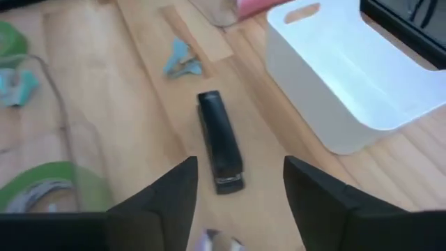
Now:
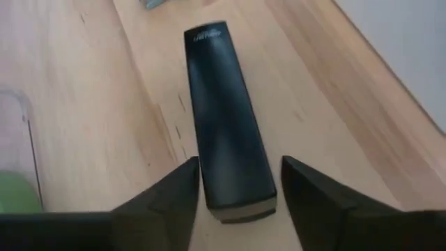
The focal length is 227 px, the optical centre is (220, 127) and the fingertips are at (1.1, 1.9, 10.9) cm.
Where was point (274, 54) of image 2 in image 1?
[244, 107]
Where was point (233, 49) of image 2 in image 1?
[222, 104]
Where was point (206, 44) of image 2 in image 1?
[210, 101]
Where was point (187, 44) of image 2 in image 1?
[200, 101]
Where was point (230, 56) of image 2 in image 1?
[221, 107]
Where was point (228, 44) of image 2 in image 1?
[219, 102]
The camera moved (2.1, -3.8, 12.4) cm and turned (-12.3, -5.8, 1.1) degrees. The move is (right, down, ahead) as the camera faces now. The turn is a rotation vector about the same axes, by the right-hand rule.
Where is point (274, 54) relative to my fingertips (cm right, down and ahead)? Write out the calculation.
Match in image 1: (244, 107)
Lens distortion: small
Corrected for the turn = (244, 107) rotated by (12.3, 5.8, -1.1) degrees = (268, 55)
Parallax in x = 268 − 274 = -6 px, too small to triangulate
Depth ≈ 16.7 cm
Right of the camera = (x − centre x) × depth ÷ focal length = (274 − 220) × 16.7 ÷ 227 = 4.0 cm
Down from the camera = (y − centre y) × depth ÷ focal length = (54 − 127) × 16.7 ÷ 227 = -5.4 cm
From the fingertips = (right, down, depth) − fingertips = (4.0, -5.4, 16.7) − (1.1, 1.9, 10.9) = (2.9, -7.3, 5.8) cm
Is that point where the fingertips would close? no
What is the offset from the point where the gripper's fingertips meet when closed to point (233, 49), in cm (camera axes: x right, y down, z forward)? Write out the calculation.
Match in image 1: (222, 104)
Lens distortion: small, but the shift is too small to rely on once the turn is undone
Depth ≈ 13.0 cm
Right of the camera = (x − centre x) × depth ÷ focal length = (233 − 220) × 13.0 ÷ 227 = 0.7 cm
Down from the camera = (y − centre y) × depth ÷ focal length = (49 − 127) × 13.0 ÷ 227 = -4.5 cm
From the fingertips = (right, down, depth) − fingertips = (0.7, -4.5, 13.0) − (1.1, 1.9, 10.9) = (-0.4, -6.4, 2.1) cm
Is that point where the fingertips would close? no
